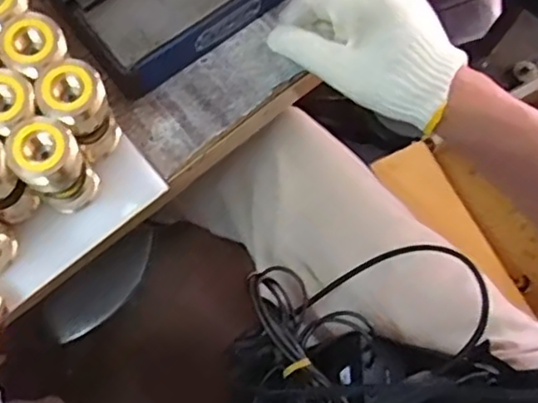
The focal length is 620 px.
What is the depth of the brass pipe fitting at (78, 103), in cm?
43.3
